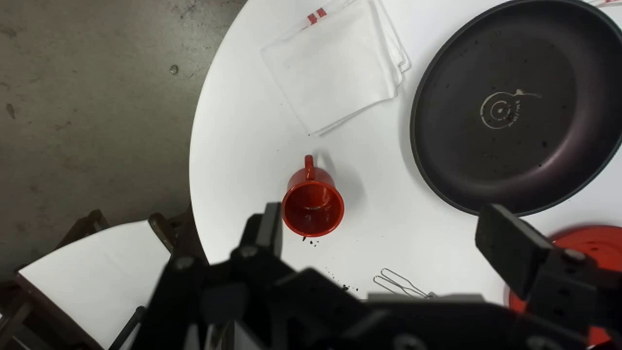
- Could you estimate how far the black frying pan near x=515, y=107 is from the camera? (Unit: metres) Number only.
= 0.546
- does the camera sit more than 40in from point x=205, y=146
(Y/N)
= N
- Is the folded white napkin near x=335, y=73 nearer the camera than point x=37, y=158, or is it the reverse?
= folded white napkin near x=335, y=73
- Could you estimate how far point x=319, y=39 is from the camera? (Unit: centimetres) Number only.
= 49.4
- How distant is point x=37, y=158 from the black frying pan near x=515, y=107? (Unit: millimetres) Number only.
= 1510
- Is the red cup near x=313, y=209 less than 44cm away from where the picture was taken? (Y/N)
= N
